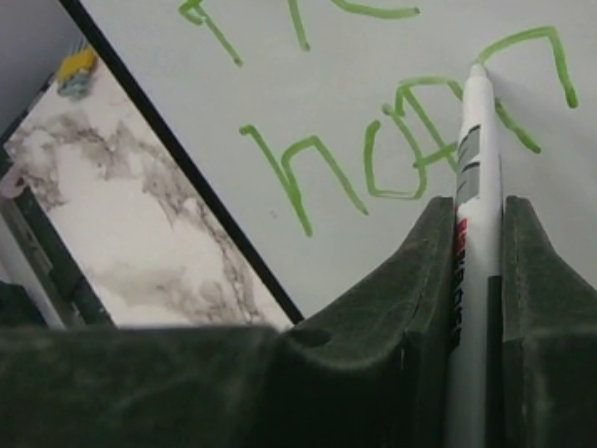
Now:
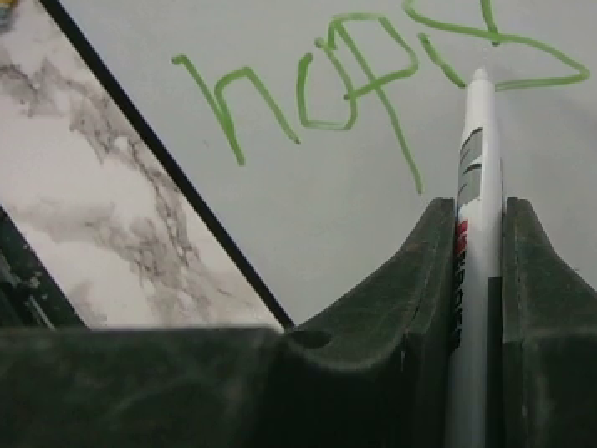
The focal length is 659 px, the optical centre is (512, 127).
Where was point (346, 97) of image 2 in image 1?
[416, 165]
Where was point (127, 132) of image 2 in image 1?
[194, 194]
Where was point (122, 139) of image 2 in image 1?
[191, 201]
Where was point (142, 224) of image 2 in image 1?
[211, 288]
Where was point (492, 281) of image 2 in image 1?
on the gripper
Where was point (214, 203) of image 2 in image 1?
[281, 273]
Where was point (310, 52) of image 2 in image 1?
[377, 119]
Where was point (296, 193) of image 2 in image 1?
[364, 262]
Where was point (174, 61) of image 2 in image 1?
[242, 131]
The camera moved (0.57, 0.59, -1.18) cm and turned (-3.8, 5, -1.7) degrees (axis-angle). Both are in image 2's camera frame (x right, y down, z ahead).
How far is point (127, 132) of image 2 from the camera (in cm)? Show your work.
In image 1: (194, 194)
Lens distortion: small
Without the rotation = (194, 194) rotated by (3.8, -5, 1.7) degrees = (120, 141)
Shift in y = 141 - 132 = 9 px, too small to triangulate
Depth by eye ≈ 43.6 cm
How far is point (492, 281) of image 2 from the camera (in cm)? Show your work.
In image 1: it moves with the camera, so can't triangulate
Depth by eye ≈ 11.1 cm
